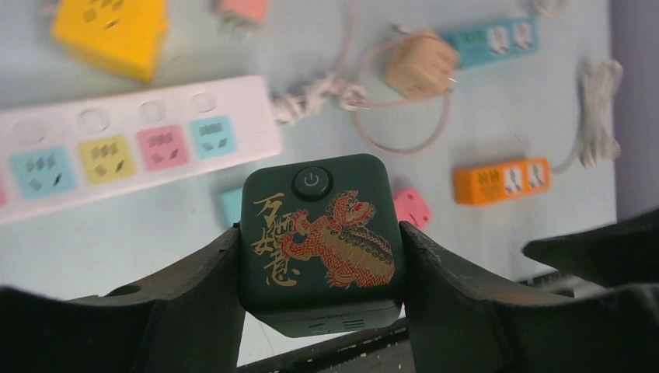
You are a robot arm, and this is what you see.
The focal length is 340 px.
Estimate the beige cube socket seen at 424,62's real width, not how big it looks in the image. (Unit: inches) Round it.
3
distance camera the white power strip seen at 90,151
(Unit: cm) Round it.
26
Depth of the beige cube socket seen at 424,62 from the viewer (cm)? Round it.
36
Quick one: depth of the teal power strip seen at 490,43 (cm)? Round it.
43
